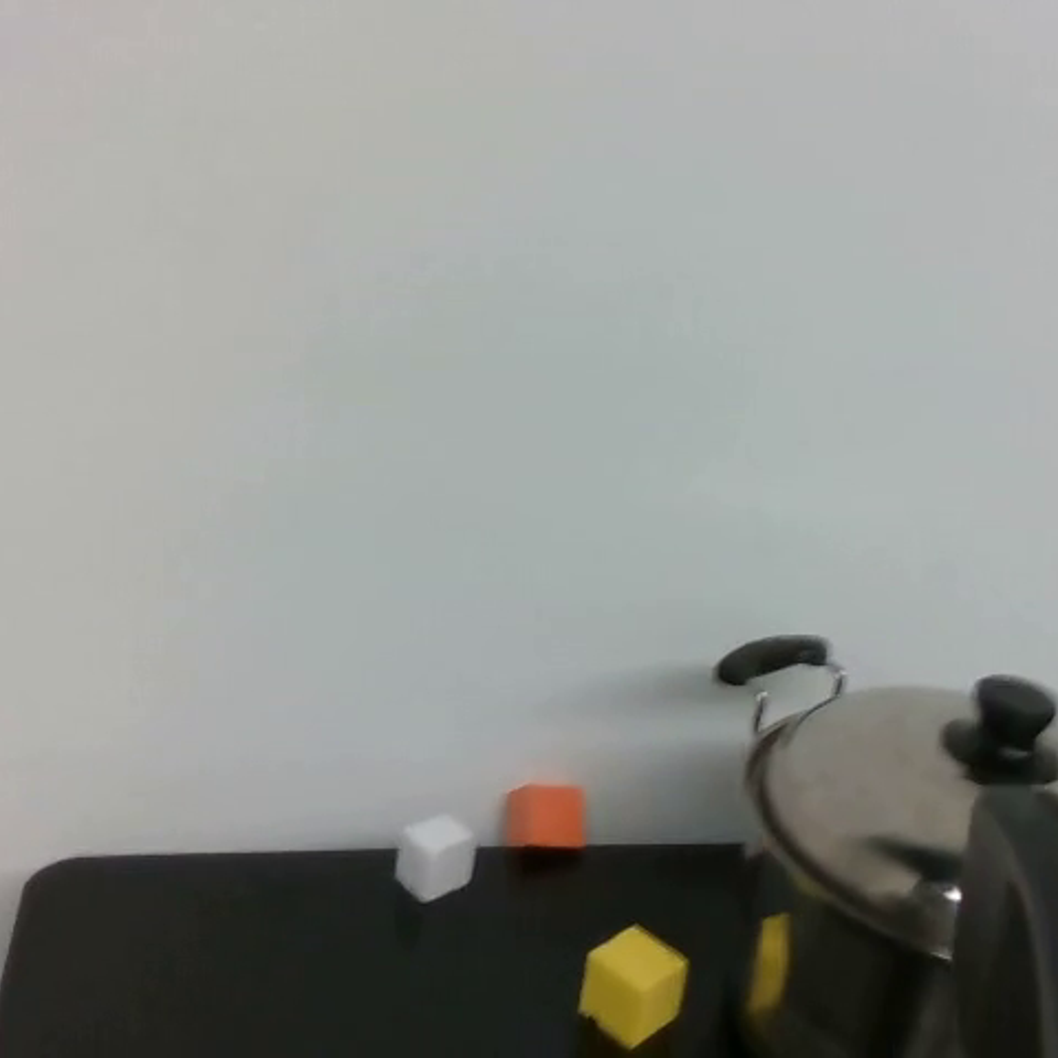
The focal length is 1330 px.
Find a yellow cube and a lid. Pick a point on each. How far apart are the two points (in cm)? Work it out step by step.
Yellow cube: at (635, 975), depth ≈ 65.3 cm
Lid: at (867, 783), depth ≈ 62.1 cm
Gap across the image ≈ 14.5 cm
Depth gap = 65.3 − 62.1 = 3.2 cm
Total distance = √(gap across the image² + depth gap²) = √(14.5² + 3.2²) = 14.8 cm
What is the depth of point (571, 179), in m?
0.67
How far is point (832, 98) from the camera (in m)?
0.68
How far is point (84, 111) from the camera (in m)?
0.61
